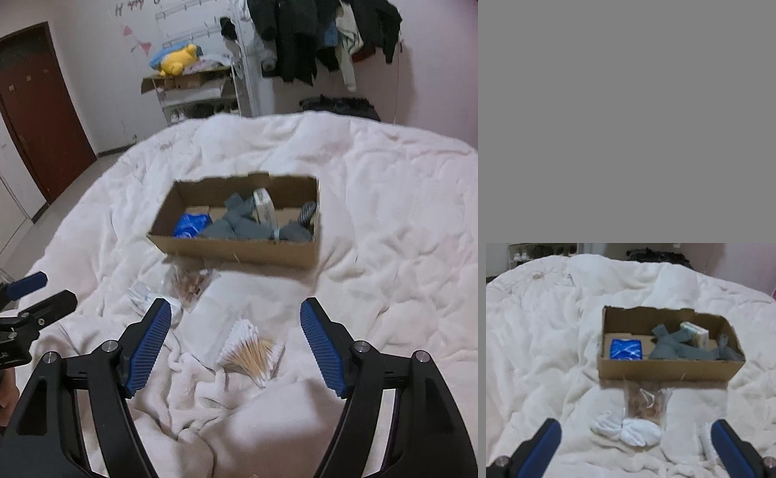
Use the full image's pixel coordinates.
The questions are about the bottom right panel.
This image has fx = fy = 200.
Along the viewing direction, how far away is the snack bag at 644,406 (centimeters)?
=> 28.3 centimeters
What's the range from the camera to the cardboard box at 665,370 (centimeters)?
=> 31.0 centimeters
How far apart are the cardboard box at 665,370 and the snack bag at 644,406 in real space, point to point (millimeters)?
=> 69 millimeters
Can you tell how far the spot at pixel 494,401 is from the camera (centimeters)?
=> 28.6 centimeters
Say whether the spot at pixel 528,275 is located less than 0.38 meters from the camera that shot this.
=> no
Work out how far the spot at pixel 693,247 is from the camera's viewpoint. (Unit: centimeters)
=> 182.3 centimeters
